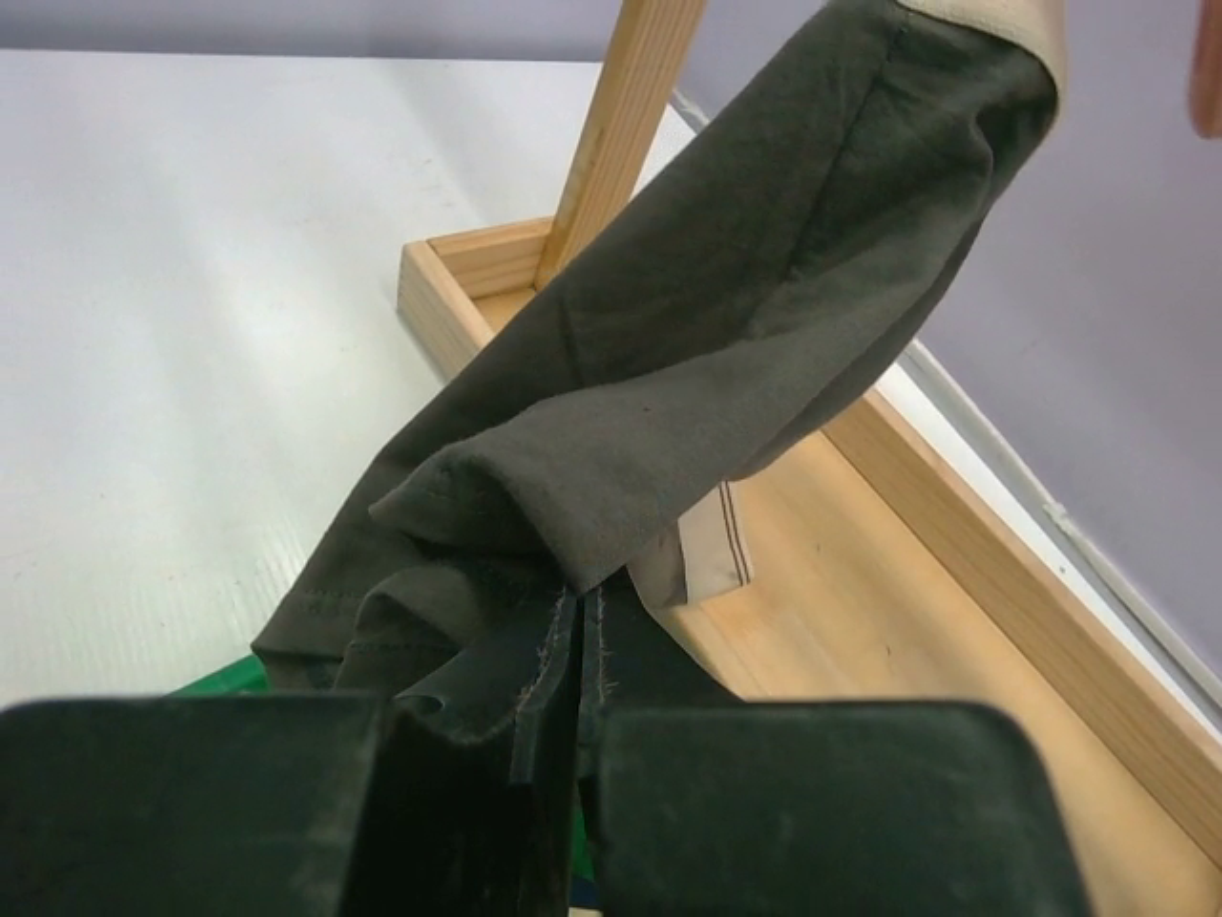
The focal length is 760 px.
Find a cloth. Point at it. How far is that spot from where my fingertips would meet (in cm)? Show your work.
Where the fingertips would meet: at (588, 561), depth ≈ 14.9 cm
Cloth: at (774, 268), depth ≈ 16.6 cm
Ahead = object depth - fingertip depth = 16.6 - 14.9 = 1.7 cm
Right of the fingertips ≈ 4.0 cm
Down from the fingertips ≈ -6.2 cm
Distance = sqrt(ahead^2 + right^2 + down^2) = sqrt(1.7^2 + 4.0^2 + (-6.2)^2) = 7.6 cm
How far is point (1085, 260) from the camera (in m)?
0.539
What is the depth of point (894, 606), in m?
0.463
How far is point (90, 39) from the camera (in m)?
0.566
